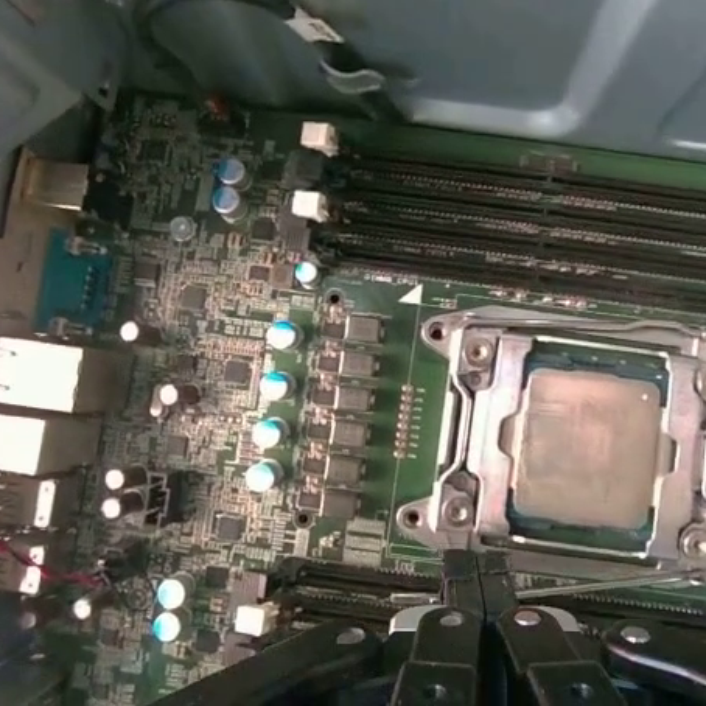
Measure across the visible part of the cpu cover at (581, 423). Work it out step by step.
Real size ≈ 7.5 cm
Endpoints: (567, 575), (592, 320)
Size in pixels = √((592 − 567)² + (575 − 320)²) = 256 px
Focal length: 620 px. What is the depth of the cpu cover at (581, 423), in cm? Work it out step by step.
Distance from the camera = focal length × real size / size in pixels = 620 × 7.5 / 256 = 18.2 cm
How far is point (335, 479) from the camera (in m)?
0.179
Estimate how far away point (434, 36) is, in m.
0.153
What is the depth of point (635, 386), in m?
0.177
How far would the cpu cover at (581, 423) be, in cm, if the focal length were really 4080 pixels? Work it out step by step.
Distance from the camera = focal length × real size / size in pixels = 4080 × 7.5 / 256 = 119.5 cm
